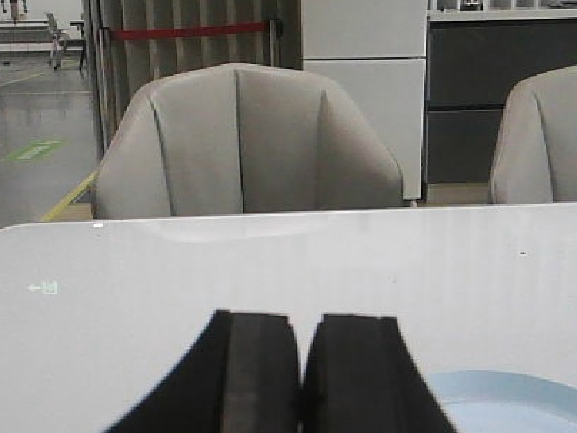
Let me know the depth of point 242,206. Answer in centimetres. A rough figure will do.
120 centimetres
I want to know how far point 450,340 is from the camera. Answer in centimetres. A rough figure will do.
57 centimetres
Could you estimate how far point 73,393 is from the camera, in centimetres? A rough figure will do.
52 centimetres
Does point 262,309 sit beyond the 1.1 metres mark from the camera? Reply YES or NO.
NO
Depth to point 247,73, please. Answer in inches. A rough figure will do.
48 inches
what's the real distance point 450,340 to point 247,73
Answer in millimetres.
756 millimetres
